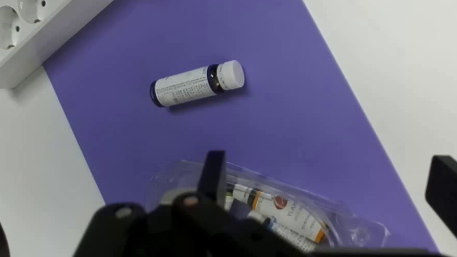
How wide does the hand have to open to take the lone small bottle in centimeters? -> about 2.4 cm
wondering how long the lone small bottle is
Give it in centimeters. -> about 8.0 cm
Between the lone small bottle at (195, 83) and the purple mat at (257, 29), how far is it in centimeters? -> about 6.5 cm
